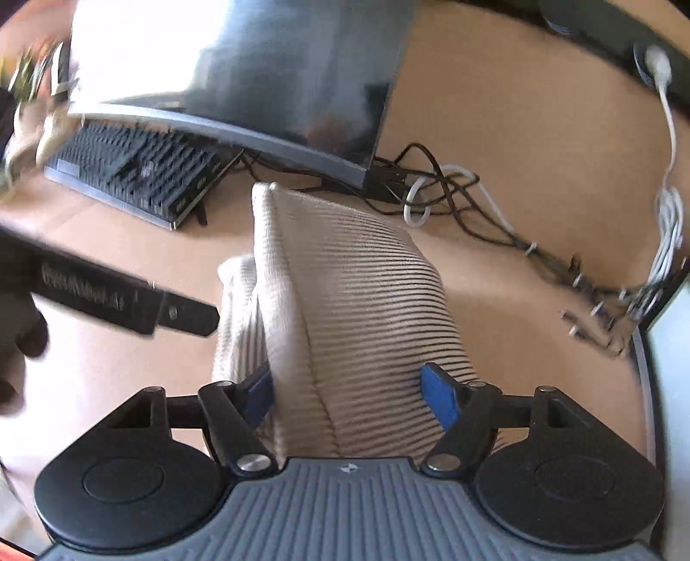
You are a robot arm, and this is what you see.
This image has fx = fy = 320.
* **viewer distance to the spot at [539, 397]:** 3.1 in
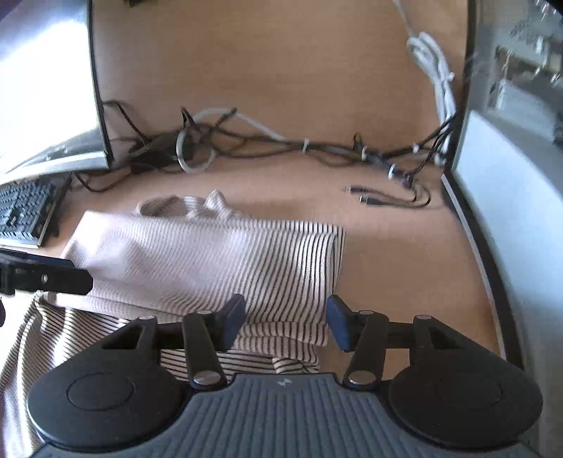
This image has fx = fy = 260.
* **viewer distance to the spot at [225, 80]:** 12.9 in
